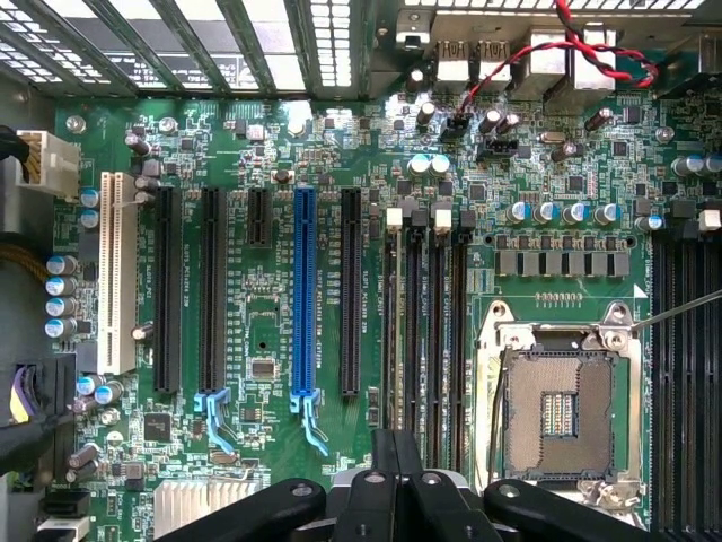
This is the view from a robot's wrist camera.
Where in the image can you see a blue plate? I can't tell, because I don't see any blue plate.
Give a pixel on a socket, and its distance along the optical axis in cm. 557,410, 20 cm
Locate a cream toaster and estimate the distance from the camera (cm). No cream toaster in view, so I can't say.
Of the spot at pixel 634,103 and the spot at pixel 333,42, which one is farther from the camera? the spot at pixel 634,103
